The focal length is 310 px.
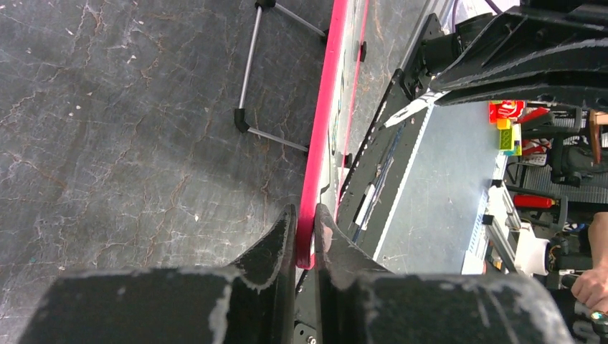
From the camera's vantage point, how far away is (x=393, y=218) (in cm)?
52.8

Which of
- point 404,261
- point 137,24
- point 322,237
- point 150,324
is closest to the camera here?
point 150,324

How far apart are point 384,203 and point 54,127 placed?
42.9cm

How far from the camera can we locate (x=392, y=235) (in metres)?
0.526

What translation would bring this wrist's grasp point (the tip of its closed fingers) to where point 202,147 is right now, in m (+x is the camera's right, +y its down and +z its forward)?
(-0.102, -0.044, 0.153)

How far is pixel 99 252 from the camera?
24.5 centimetres

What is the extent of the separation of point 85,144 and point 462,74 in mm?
304

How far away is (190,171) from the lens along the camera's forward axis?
0.294 metres

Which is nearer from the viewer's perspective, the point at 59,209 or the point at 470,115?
the point at 59,209

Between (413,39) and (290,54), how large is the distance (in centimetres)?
30.1

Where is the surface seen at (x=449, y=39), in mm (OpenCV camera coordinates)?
(242, -228, 527)

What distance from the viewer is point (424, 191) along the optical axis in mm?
600

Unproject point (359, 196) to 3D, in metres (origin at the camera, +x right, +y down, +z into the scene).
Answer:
(0.076, 0.035, 0.467)

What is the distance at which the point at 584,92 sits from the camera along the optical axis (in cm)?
21.3

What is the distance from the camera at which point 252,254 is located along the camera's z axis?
3.51 inches

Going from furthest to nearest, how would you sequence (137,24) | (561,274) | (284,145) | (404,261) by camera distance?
(561,274)
(404,261)
(284,145)
(137,24)

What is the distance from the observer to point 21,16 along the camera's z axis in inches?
8.42

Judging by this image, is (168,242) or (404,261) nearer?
(168,242)

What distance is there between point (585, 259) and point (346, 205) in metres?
0.891

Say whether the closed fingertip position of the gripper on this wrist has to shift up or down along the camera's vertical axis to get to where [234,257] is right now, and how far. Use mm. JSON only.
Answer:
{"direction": "down", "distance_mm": 71}

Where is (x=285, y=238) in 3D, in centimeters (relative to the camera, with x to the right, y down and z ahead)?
(-0.8, 2.1, 10.1)

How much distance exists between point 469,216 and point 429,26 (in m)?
0.453

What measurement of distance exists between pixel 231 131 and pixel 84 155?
0.130m

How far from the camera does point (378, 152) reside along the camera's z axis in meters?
0.498

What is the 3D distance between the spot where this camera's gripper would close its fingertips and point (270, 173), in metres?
0.212

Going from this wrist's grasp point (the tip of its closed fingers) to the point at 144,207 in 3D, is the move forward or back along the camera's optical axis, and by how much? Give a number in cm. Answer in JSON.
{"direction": "forward", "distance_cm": 11.8}
